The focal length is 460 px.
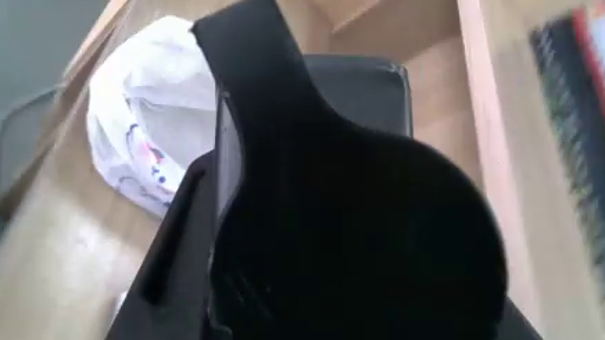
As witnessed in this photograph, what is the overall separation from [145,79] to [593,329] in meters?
0.498

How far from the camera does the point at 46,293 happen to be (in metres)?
0.326

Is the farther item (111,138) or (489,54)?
(489,54)

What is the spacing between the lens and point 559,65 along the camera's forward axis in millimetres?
706

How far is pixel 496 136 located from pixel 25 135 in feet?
3.367

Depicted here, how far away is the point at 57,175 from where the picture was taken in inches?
14.33

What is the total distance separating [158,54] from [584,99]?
1.898 ft

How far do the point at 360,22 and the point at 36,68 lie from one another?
2.775 ft

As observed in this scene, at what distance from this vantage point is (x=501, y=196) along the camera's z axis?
41.1 centimetres

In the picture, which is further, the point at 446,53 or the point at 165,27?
the point at 446,53

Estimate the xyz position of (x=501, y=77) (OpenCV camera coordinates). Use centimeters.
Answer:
(21.6, -10.1, 52.7)

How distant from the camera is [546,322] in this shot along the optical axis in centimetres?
36.3

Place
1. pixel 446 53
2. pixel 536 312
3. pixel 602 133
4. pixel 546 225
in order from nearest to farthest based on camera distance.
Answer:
pixel 536 312 < pixel 546 225 < pixel 602 133 < pixel 446 53

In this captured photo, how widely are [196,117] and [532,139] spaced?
15.17 inches

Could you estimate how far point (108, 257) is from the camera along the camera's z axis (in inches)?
14.81

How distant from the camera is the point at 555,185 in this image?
0.548m

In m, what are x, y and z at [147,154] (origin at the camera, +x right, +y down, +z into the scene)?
(-0.133, -0.013, 0.377)

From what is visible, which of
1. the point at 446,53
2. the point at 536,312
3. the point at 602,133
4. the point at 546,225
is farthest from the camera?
the point at 446,53

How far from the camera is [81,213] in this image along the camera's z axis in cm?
36.9

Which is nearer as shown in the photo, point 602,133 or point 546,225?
point 546,225

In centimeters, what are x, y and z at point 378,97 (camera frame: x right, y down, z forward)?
(2.5, -2.5, 16.0)

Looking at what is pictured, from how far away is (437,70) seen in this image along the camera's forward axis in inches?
31.20

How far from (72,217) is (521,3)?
0.739 metres
